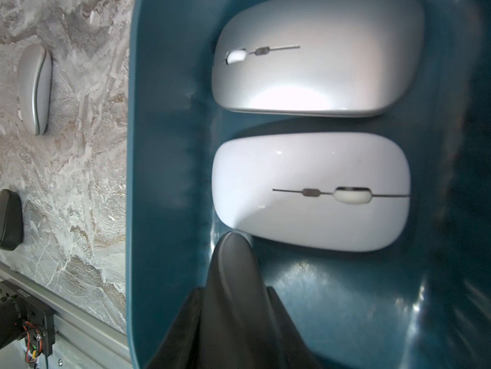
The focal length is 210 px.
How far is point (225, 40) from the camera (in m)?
0.129
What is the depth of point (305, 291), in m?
0.138
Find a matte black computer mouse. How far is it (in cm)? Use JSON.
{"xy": [6, 229], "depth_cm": 34.1}
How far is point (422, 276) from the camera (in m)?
0.108
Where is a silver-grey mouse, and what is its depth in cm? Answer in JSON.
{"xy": [316, 53], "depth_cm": 10.3}
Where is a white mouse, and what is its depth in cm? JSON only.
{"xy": [312, 190], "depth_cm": 10.7}
